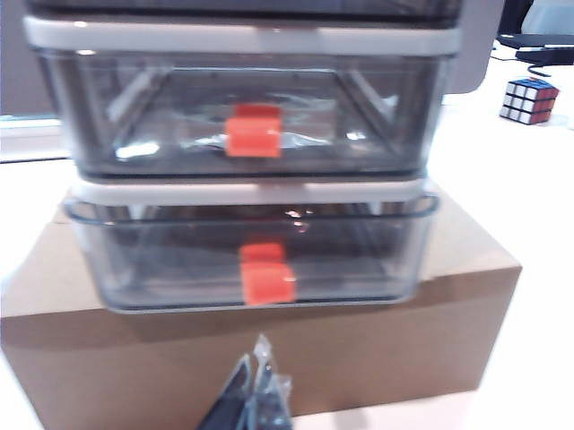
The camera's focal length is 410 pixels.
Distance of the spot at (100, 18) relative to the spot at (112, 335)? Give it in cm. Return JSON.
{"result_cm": 12.4}
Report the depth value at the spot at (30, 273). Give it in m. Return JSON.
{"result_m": 0.181}
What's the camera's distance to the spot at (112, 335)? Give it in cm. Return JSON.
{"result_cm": 17.4}
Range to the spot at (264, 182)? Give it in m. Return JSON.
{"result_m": 0.142}
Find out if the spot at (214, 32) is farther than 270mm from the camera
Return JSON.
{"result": false}
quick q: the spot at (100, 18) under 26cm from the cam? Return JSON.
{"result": true}
